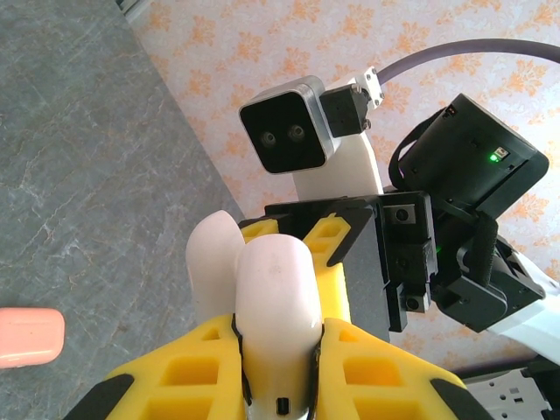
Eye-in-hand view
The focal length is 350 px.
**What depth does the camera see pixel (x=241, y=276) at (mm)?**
84

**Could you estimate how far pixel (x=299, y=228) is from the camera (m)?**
0.192

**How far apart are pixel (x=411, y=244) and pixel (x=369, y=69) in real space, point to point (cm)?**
9.2

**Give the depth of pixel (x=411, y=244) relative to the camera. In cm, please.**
16.3

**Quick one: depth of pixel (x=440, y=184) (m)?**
0.214

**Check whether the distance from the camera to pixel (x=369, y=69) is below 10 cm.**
no

